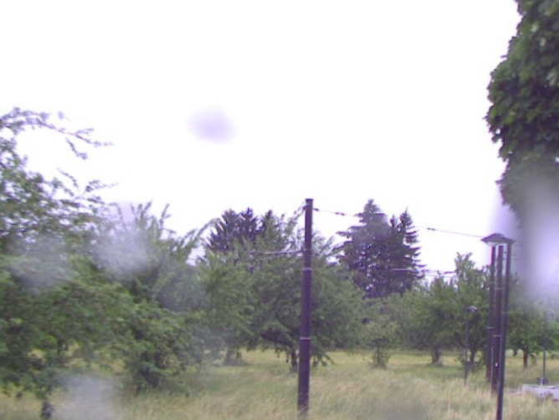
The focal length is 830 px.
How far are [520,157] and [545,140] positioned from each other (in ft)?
1.97

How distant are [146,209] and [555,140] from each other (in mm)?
22409

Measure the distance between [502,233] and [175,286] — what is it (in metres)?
19.0

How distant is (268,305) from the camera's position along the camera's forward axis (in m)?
36.9

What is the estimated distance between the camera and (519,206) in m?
10.00

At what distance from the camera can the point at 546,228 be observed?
955 centimetres

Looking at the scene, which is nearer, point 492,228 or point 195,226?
point 492,228

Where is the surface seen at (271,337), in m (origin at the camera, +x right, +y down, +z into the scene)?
(-0.33, 5.75, 38.85)

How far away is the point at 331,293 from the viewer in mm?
40640

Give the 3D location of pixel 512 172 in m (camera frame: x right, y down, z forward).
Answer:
(2.72, -0.40, 9.79)

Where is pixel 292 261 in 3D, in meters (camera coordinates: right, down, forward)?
(0.66, 2.32, 38.65)

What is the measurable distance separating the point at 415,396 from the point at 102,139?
21.5m

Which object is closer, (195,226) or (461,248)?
(195,226)

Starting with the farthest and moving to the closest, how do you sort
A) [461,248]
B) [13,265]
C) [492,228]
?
1. [461,248]
2. [492,228]
3. [13,265]

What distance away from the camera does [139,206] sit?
109ft

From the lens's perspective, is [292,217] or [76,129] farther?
[292,217]

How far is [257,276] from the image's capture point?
125ft

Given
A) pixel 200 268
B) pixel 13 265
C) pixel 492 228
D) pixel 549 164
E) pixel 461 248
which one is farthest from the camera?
pixel 461 248

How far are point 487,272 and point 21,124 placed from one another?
4461 cm

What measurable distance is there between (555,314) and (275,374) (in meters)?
37.6

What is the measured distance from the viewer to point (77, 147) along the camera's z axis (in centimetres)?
1492

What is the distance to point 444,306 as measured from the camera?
55.5 m

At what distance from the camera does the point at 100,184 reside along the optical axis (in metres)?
19.5
